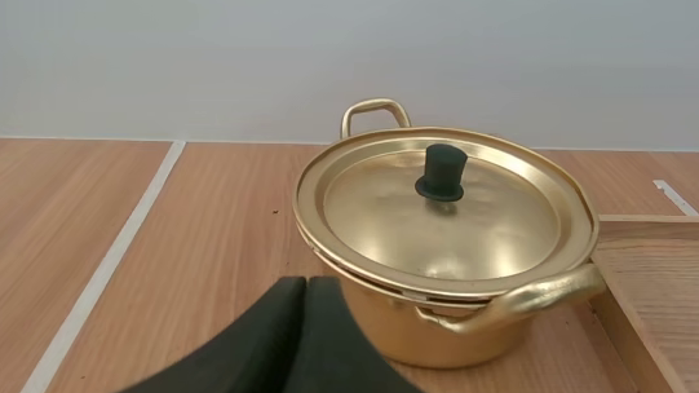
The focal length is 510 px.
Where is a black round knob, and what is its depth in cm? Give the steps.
Location: (438, 184)
Endpoints: (437, 199), (448, 145)
Apparent span = √((448 - 437)² + (199 - 145)²) = 55 px
Physical span ≈ 3.0 cm
Depth = focal length · physical span / apparent span = 510 · 3.0 / 55 = 27.8 cm
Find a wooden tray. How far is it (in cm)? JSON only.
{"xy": [682, 309], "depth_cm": 30.5}
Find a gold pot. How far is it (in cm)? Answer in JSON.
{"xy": [455, 233], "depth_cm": 25.8}
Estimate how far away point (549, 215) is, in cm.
28.2
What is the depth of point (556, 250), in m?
0.25
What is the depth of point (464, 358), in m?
0.26
